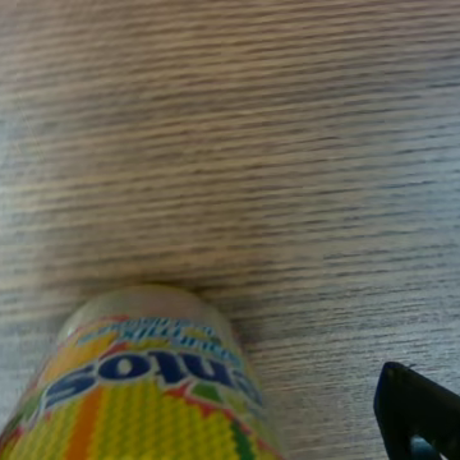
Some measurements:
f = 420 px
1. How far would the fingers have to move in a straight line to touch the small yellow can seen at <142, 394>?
33 mm.
